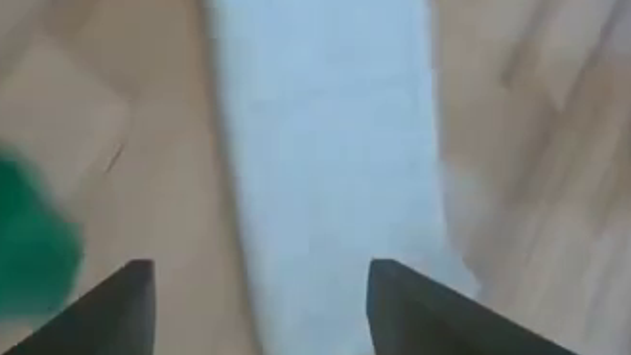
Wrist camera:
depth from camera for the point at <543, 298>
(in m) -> 0.416 m.
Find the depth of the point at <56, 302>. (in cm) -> Looks like 17.3 cm.
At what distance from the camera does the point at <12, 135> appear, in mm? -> Roughly 189 mm.
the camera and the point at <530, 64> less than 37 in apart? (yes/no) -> yes
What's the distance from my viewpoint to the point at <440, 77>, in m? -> Its depth is about 0.329 m.
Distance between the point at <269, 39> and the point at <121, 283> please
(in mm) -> approx 171 mm
